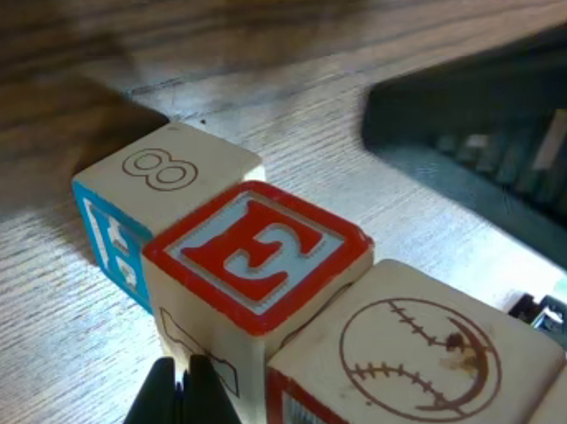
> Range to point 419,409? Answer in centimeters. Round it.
roughly 8 centimeters
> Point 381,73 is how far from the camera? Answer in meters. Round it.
roughly 0.20 meters
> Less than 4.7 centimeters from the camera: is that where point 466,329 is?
no
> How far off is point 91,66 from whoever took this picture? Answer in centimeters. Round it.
roughly 11 centimeters
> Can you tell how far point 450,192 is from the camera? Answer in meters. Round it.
roughly 0.14 meters
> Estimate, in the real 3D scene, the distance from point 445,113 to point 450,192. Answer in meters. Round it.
roughly 0.02 meters
